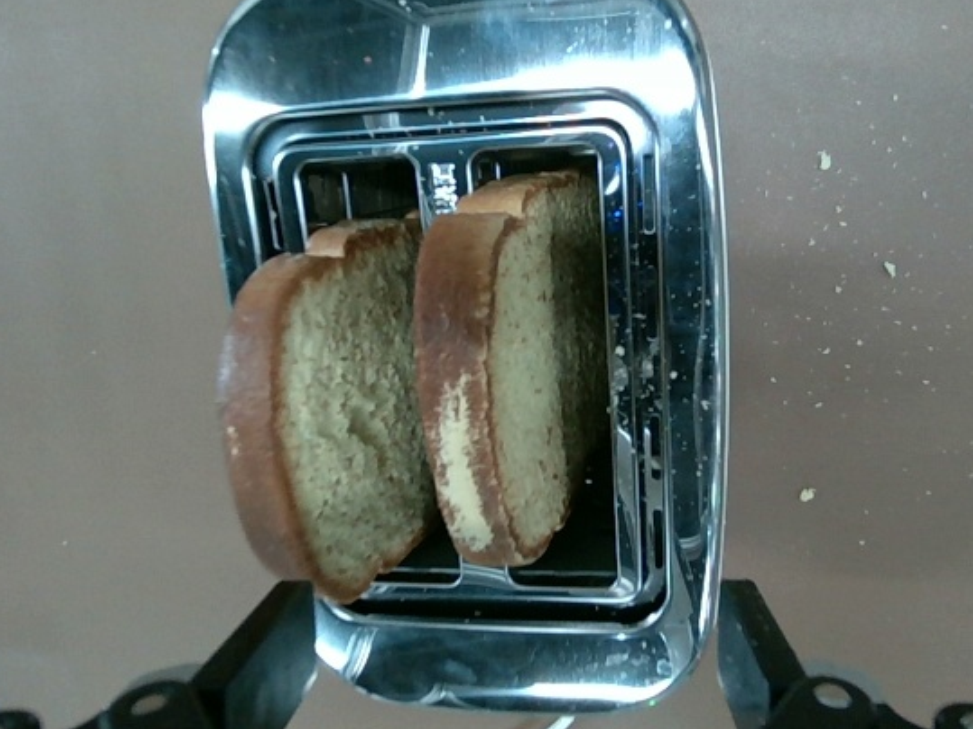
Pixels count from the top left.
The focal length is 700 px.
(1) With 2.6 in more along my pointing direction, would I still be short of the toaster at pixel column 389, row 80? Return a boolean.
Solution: False
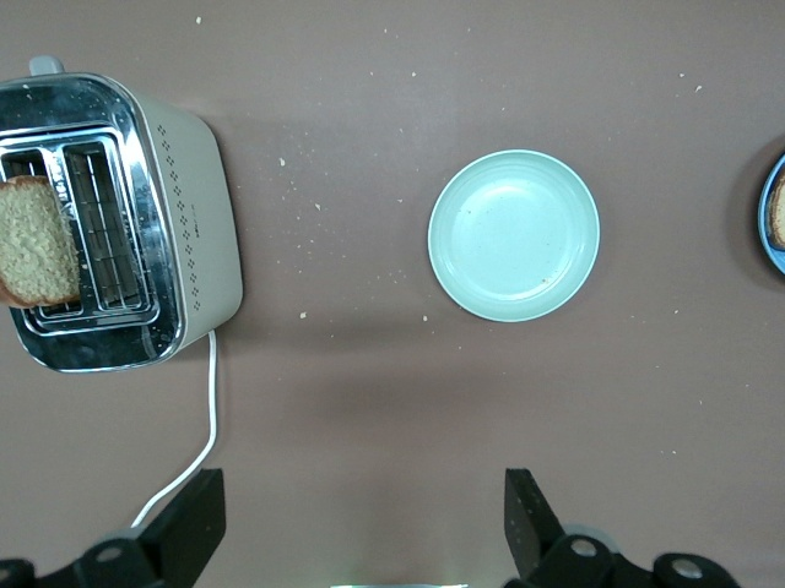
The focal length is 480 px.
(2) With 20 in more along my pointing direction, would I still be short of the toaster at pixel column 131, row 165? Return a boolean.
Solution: False
